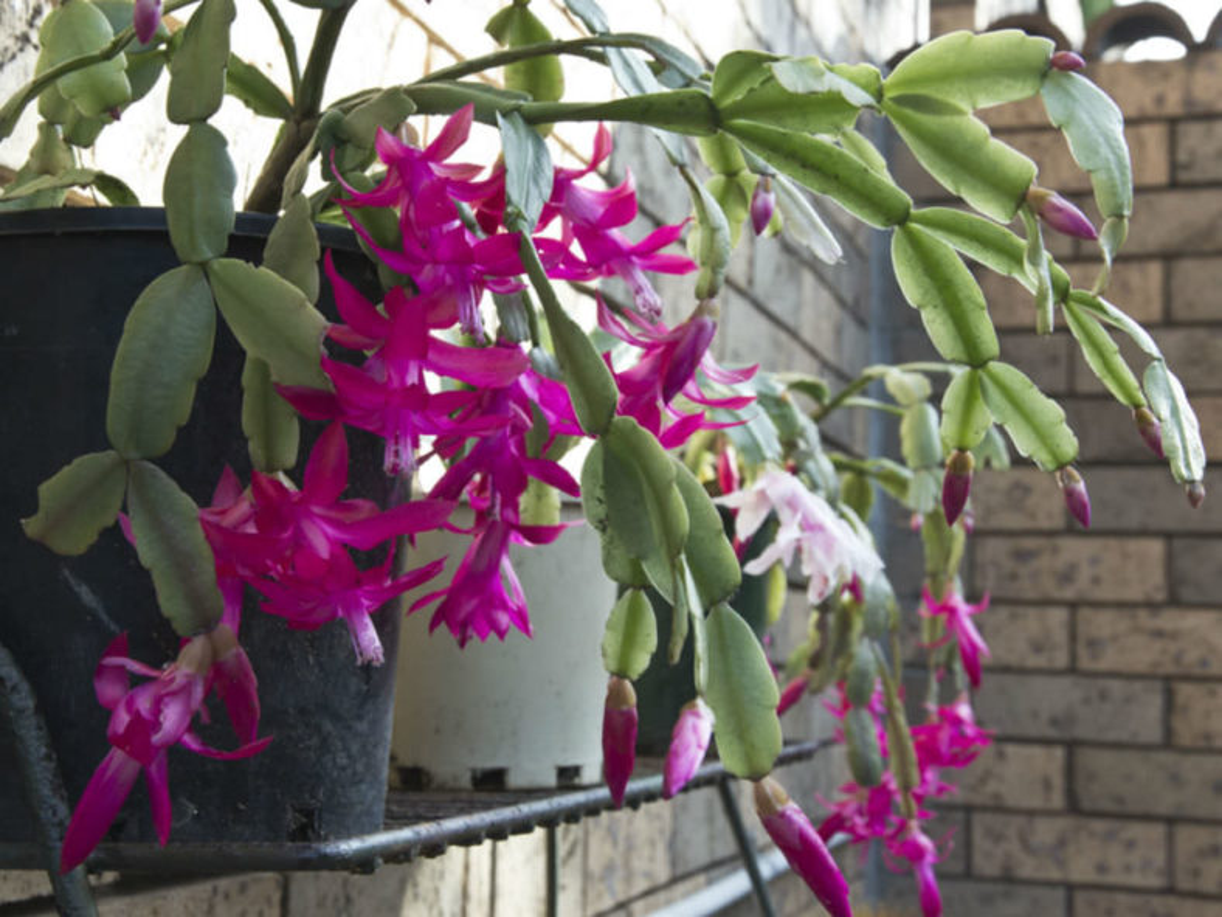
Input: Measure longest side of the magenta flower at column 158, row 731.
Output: around 2.4in
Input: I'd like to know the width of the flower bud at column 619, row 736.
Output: around 0.3in
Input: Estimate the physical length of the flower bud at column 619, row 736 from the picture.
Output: around 1.2in
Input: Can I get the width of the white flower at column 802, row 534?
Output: around 1.4in
